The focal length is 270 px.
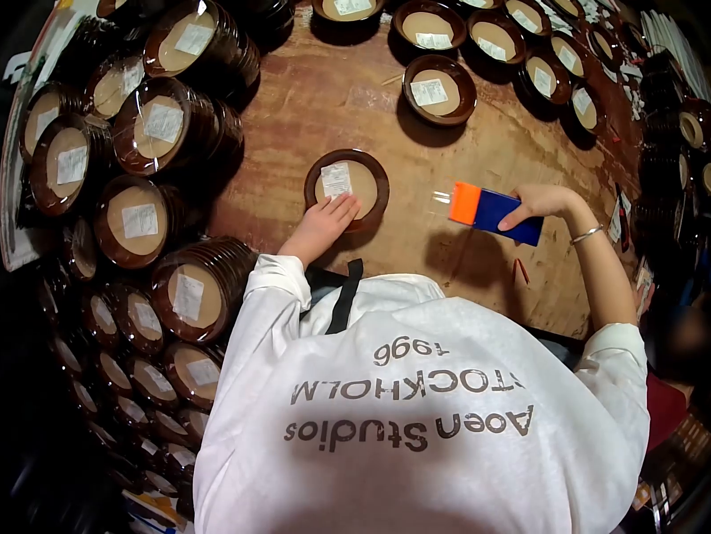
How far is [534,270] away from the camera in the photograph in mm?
574

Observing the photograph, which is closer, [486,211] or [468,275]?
[486,211]

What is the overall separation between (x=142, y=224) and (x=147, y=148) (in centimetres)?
12.1

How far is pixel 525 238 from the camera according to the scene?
34.4cm

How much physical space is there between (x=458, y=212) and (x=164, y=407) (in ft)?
2.25

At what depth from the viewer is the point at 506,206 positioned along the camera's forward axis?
337 millimetres

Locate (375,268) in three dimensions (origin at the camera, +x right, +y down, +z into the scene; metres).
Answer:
(0.040, 0.003, 0.566)

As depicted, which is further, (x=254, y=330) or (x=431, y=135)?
(x=431, y=135)

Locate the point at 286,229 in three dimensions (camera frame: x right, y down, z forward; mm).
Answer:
(-142, -76, 544)

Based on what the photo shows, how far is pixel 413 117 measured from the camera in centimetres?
47.5

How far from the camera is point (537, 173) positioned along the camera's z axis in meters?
0.51

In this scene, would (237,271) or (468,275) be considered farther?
(468,275)

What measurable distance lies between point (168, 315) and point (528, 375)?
48.6 cm

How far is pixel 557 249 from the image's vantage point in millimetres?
562

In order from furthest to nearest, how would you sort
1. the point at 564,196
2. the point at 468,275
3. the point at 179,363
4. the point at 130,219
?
the point at 468,275 → the point at 179,363 → the point at 130,219 → the point at 564,196

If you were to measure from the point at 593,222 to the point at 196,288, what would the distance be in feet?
1.91

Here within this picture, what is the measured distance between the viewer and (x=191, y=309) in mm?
384

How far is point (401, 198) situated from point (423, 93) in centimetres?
21.8

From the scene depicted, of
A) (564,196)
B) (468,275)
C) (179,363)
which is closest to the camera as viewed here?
(564,196)

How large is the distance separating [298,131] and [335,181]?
5.62 inches

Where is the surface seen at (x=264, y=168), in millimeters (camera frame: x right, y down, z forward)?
(-185, -201, 510)

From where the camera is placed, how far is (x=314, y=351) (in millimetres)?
303

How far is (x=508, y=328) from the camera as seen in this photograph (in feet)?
0.90
